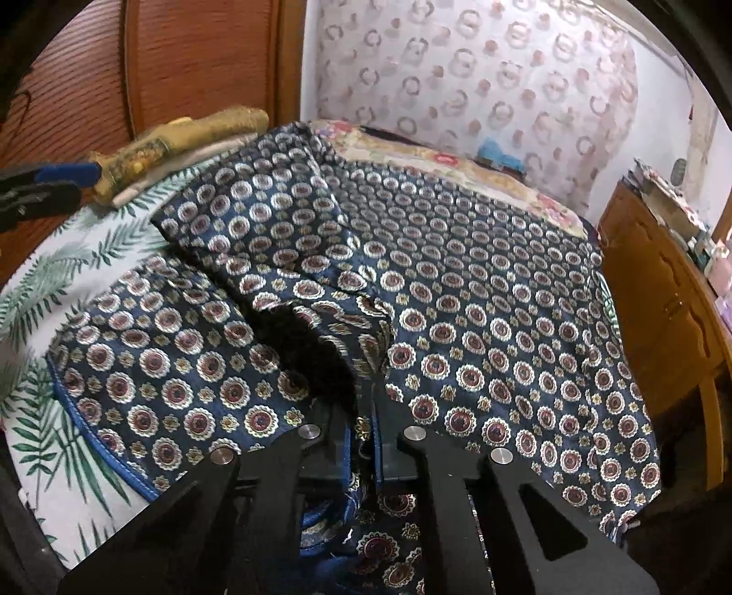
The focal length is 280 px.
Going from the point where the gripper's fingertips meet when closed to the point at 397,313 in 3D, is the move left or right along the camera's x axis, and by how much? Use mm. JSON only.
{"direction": "right", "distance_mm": 21}

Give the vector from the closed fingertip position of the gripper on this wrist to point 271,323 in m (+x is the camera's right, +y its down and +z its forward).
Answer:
(-0.045, -0.026, 0.011)

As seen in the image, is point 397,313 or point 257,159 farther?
point 257,159

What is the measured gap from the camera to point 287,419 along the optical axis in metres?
0.114

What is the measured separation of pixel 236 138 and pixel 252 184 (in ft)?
0.854

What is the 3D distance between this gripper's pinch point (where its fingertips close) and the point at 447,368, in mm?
47

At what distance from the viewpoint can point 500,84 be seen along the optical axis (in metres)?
1.205

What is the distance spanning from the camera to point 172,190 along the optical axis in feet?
0.890

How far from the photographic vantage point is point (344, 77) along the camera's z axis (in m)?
1.567

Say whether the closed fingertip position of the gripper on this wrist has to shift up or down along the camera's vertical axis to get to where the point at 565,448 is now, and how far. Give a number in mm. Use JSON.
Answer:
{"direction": "down", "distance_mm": 44}

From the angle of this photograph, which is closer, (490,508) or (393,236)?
(490,508)

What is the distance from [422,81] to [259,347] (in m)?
2.007

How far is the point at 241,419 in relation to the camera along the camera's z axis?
4.39 inches

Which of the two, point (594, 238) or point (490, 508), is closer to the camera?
point (490, 508)

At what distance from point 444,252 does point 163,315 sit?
0.196 metres

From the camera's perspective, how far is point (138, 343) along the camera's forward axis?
0.389 ft

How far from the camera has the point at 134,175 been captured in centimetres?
24.6

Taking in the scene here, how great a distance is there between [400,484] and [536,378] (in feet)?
0.394

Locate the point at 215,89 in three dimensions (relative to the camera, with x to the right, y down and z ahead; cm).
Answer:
(-53.8, -80.6, 73.2)

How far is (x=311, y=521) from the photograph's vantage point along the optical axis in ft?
0.273

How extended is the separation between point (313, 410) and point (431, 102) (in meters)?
2.018

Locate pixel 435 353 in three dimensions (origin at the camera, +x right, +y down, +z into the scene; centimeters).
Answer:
(4.1, 2.7, 14.6)

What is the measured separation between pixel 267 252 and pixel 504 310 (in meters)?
0.162

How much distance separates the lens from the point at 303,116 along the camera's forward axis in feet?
6.177

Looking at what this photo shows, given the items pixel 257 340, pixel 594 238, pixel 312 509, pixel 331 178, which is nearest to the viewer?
pixel 312 509

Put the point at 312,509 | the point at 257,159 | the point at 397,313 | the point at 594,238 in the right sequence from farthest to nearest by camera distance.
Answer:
1. the point at 594,238
2. the point at 257,159
3. the point at 397,313
4. the point at 312,509

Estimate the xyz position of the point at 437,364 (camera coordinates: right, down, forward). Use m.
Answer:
(0.042, 0.032, 0.142)
